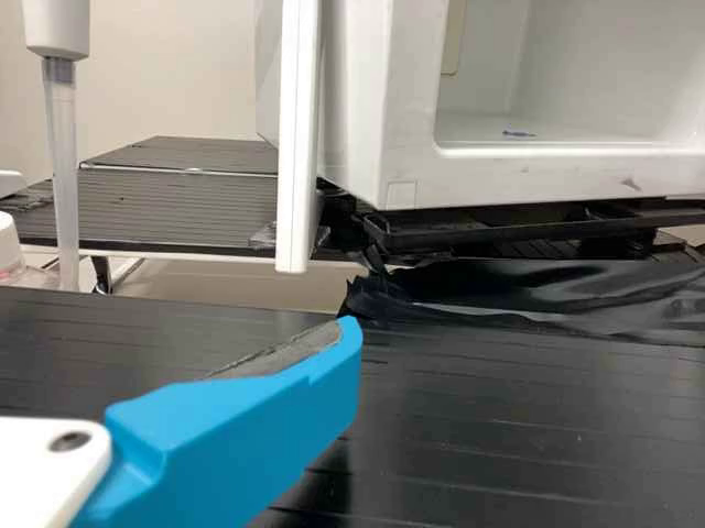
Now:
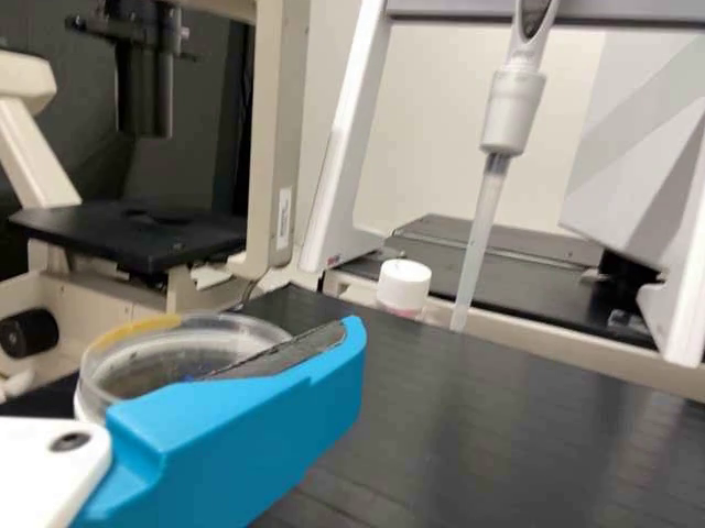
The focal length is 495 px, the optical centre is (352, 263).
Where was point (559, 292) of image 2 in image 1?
[233, 209]
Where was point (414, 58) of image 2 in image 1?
out of view
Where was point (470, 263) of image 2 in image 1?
[61, 199]
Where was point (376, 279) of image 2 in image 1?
out of view
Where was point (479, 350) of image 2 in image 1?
[44, 309]
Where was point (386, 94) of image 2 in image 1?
out of view
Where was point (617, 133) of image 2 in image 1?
[270, 24]
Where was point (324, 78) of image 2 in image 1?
out of view
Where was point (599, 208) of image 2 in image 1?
[271, 111]
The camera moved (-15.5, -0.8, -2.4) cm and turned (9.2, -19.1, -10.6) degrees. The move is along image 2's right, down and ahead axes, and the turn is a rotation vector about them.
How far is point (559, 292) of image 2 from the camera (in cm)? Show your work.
Same point in image 1: (233, 209)
Lens distortion: small
Without the rotation = (233, 209) rotated by (-9.2, 19.1, 10.6) degrees = (404, 284)
Parallax in x = 404 − 559 = -155 px
Pixels from centre = 404 − 352 = 52 px
Depth = (focal length × move right − pixels from centre × move ahead) / parallax = (495 × (-15.5) − 52 × (-2.4)) / (-155) = (-7672.5 − (-124.8)) / (-155) = -7547.7 / (-155) = 48.7 cm
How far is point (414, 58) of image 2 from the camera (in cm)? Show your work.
Same point in image 1: out of view, so can't triangulate
Estimated depth ≈ 115.4 cm
